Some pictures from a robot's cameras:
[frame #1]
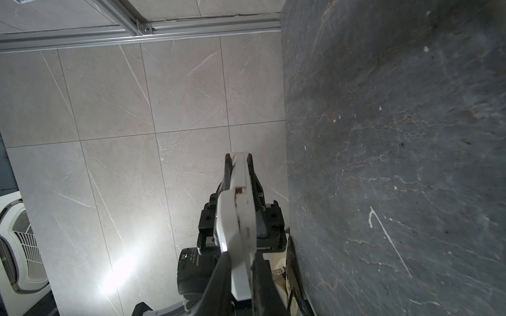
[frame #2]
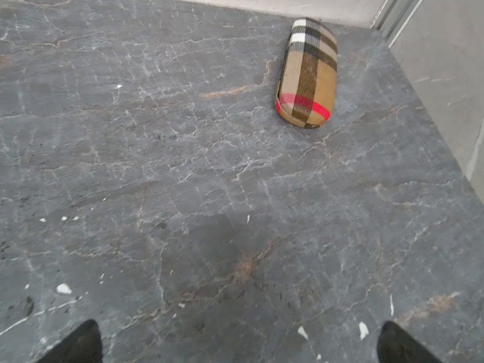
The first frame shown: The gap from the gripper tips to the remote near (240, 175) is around 2.3 inches.
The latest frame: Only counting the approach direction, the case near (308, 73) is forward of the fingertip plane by 9.5 inches.
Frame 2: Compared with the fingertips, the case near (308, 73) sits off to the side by 2.9 inches to the right.
